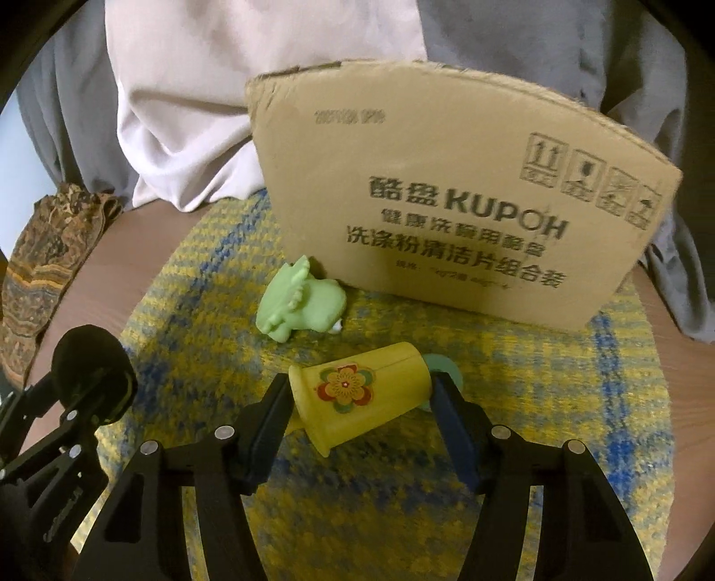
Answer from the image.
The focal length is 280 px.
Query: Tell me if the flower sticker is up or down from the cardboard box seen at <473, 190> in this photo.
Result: down
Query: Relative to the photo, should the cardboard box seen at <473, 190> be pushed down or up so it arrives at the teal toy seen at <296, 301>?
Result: down
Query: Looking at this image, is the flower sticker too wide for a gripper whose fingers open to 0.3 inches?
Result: yes
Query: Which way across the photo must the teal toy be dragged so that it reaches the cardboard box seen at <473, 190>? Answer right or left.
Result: right
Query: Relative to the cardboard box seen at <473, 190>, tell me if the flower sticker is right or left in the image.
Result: left
